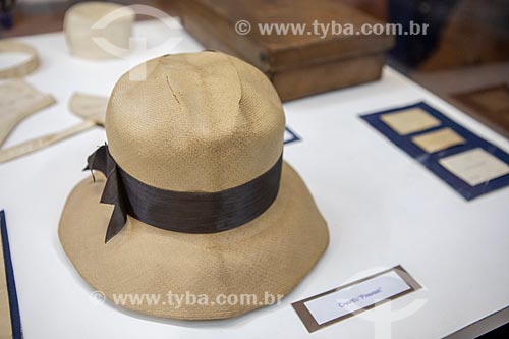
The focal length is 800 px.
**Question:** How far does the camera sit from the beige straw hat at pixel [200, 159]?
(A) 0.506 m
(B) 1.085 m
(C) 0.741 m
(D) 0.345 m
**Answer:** C

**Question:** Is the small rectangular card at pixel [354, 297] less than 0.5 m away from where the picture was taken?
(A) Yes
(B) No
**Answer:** B

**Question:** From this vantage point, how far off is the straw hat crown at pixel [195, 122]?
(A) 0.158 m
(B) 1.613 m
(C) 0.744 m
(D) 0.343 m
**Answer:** C

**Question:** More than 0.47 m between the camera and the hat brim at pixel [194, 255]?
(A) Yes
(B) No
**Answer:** A

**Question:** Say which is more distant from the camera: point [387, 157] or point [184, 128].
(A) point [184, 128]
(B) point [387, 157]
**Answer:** B

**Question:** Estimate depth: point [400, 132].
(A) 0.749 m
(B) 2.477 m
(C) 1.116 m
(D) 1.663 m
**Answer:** C

